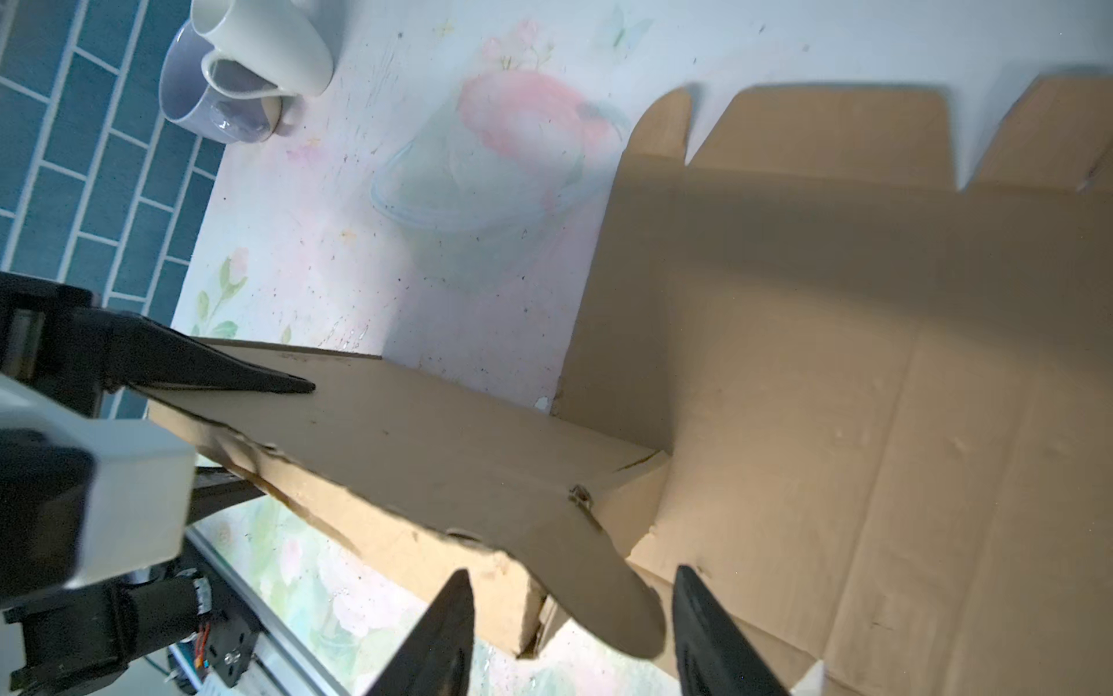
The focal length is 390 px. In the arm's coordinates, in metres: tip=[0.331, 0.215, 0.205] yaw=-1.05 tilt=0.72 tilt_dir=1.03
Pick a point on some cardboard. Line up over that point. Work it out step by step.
Cardboard: at (844, 329)
Going straight down, the gripper lands at: (562, 589)
Error right in the picture ≈ 0.107 m
Error up in the picture ≈ 0.092 m
Picture right, in the arm's axes = (cos(yaw), sin(yaw)) = (cos(-1.05), sin(-1.05)) = (0.498, -0.867)
Picture up, in the arm's axes = (-sin(yaw), cos(yaw)) = (0.867, 0.498)
Move = error right × picture right + error up × picture up = 0.107 × (0.498, -0.867) + 0.092 × (0.867, 0.498) = (0.133, -0.047) m
Target = tip + move = (0.331, 0.215) + (0.133, -0.047) = (0.464, 0.168) m
Length of the move = √(0.133² + (-0.047)²) = 0.141 m
Lined up before the move (within 0.02 m)? 0.141 ≥ 0.02, so no
